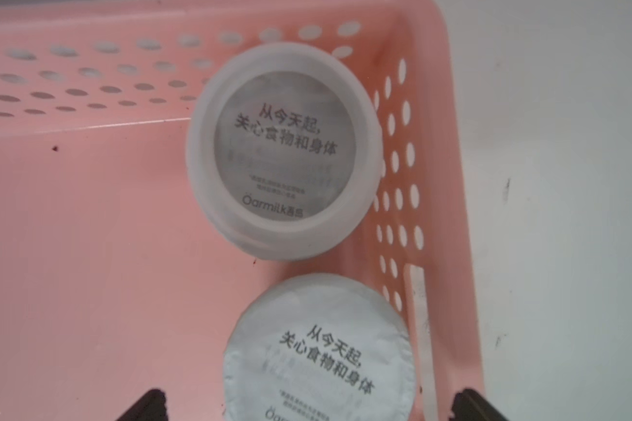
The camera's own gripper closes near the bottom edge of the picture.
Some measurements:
How should I move, left or right, to get my gripper in line with the basket seen at (47, 288)? Format: JSON
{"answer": "left"}
If we only count the gripper's forward direction, how far is the lid seen at (318, 358) from the fingertips? Use centimetres. Format: JSON
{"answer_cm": 1.6}
What's the lateral misalignment of the lid seen at (318, 358) relative to the jaws? Use centimetres. Format: JSON Positive means right.
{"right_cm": 0.3}
distance camera the basket seen at (47, 288)
Use centimetres. Format: JSON
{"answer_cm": 17.6}
